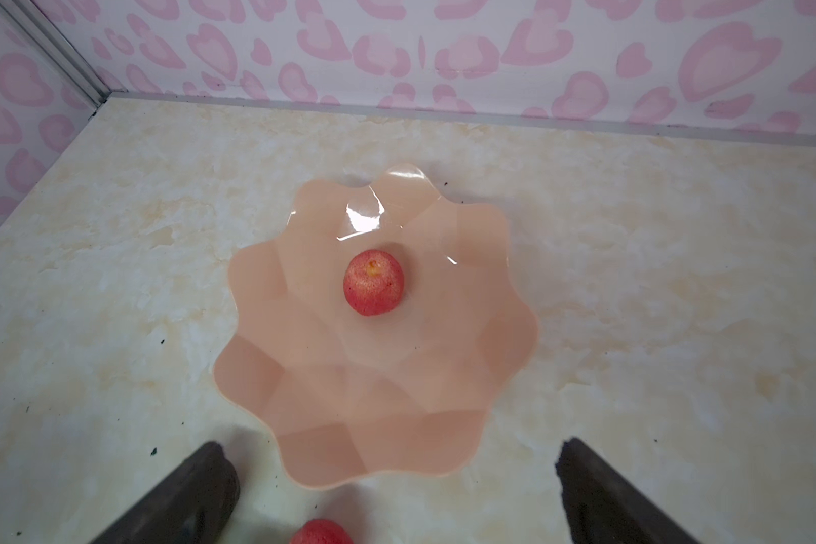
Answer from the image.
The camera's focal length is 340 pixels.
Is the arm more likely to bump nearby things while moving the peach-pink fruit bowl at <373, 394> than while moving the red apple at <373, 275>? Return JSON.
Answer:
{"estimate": "yes"}
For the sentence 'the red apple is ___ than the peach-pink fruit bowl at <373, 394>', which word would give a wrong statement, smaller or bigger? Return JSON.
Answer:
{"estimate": "bigger"}
